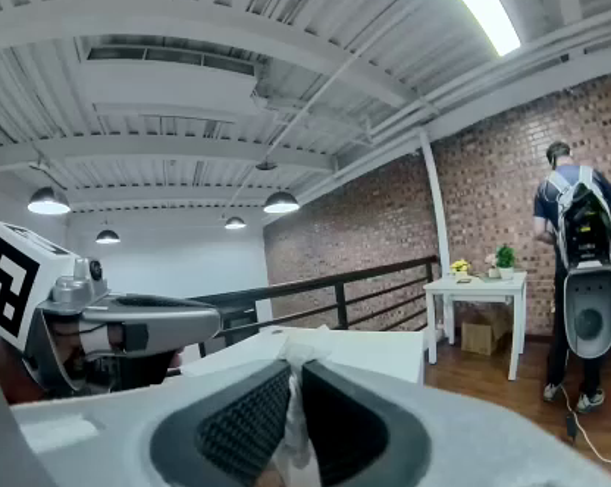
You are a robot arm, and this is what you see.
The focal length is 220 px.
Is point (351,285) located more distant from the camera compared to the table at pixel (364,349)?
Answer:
Yes.
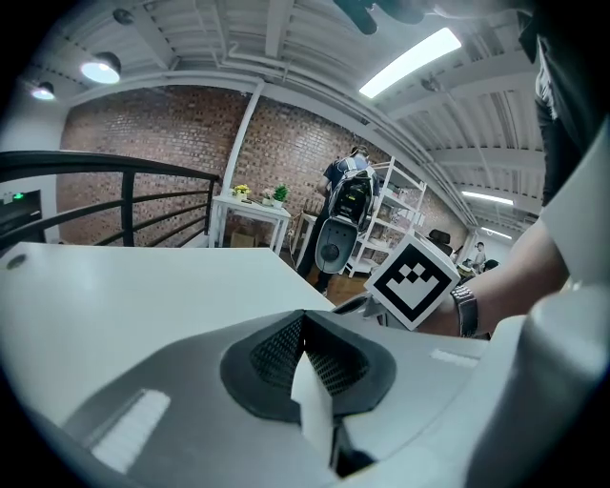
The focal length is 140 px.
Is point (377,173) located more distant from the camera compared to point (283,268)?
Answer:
Yes.
